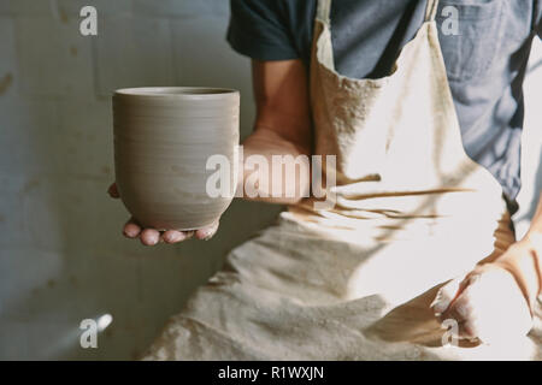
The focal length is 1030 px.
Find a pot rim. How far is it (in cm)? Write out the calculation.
Position in the image: (177, 92)
Opposite edges: (115, 92), (237, 93)
Size in the image = sqrt((237 - 115)^2 + (93 - 92)^2) = 122 px
True size: about 12.5 cm
Distance from the camera = focal length * true size / size in the image = 1030 * 12.5 / 122 = 105.5 cm
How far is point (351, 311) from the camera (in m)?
1.070
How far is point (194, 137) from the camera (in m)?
0.970
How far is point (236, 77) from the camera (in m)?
1.469
